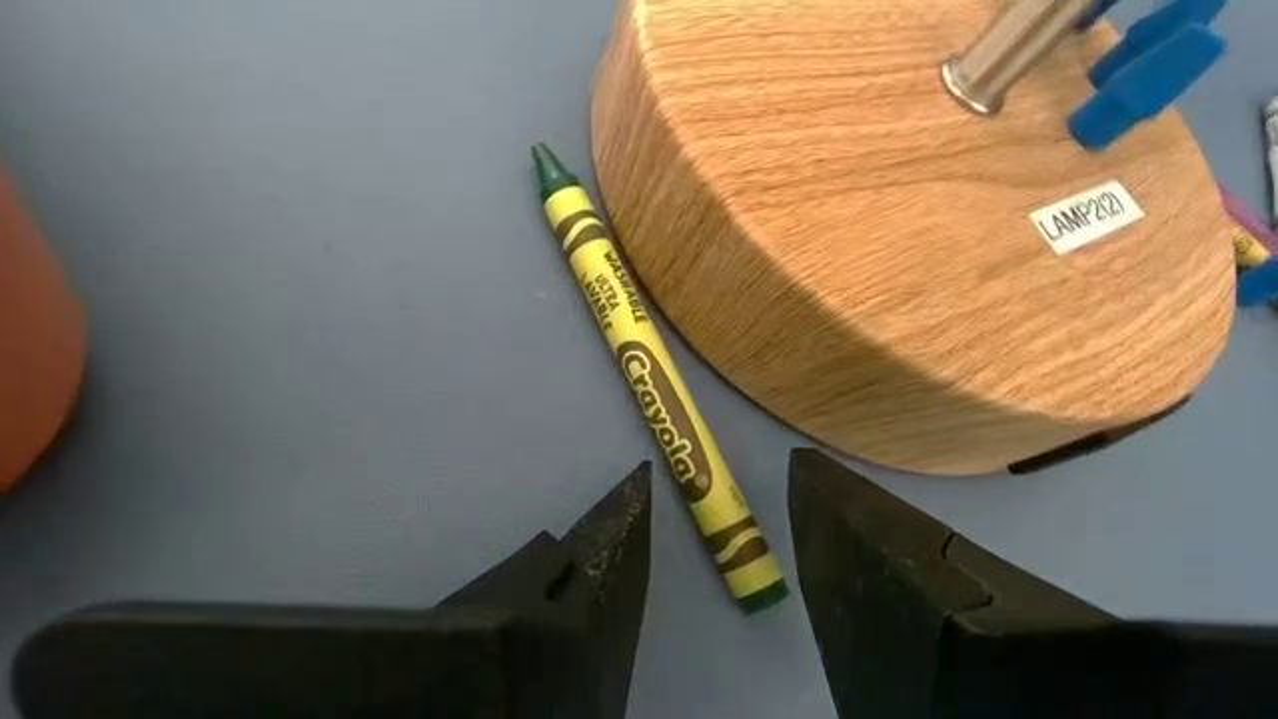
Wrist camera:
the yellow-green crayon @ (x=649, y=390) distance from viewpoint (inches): 4.3
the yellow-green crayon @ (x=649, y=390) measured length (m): 0.090
